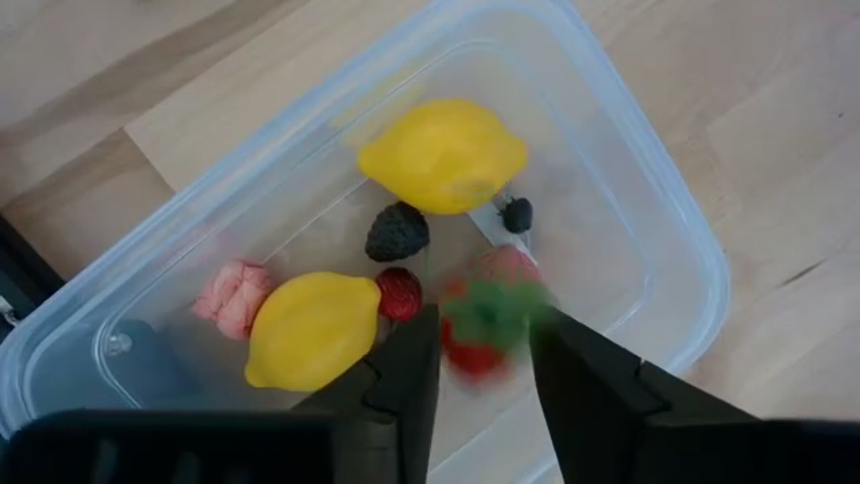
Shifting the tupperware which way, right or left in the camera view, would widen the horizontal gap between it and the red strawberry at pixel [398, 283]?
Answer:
right
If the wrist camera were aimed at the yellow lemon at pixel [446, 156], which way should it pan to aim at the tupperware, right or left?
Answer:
right
